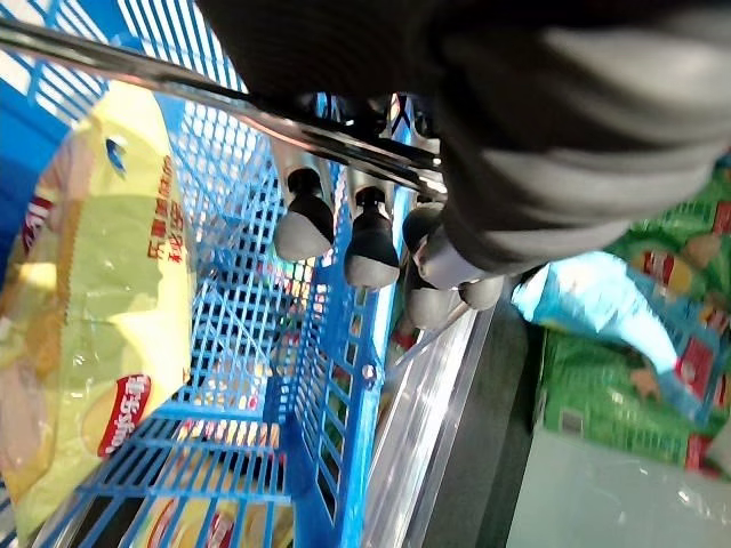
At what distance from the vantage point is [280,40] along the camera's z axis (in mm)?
68

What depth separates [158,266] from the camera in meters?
0.191

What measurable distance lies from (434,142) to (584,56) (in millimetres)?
69

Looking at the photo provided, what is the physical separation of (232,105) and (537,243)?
0.083 meters

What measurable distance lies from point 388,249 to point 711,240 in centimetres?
50.6

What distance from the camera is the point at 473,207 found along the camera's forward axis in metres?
0.068

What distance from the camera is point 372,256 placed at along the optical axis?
114 mm

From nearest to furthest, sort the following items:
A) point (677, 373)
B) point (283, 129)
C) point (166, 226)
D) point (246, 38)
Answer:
point (246, 38) < point (283, 129) < point (166, 226) < point (677, 373)

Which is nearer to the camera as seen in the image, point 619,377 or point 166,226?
point 166,226

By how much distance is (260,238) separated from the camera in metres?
0.382

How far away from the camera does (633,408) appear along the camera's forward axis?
1.451 ft

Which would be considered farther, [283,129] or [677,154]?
[283,129]

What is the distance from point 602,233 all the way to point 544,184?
1.9cm

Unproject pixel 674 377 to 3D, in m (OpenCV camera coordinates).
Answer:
(0.360, 0.099, 0.428)

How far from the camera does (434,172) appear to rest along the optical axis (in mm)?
107

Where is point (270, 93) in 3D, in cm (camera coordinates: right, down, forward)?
(-2.5, -4.9, 8.7)

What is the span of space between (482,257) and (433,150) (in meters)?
0.047

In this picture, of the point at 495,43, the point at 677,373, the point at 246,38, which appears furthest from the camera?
the point at 677,373

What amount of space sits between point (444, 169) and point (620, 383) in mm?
496

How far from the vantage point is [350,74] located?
71 millimetres

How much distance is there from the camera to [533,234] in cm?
6.8

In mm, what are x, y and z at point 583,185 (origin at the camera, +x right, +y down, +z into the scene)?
(32, -17, 55)
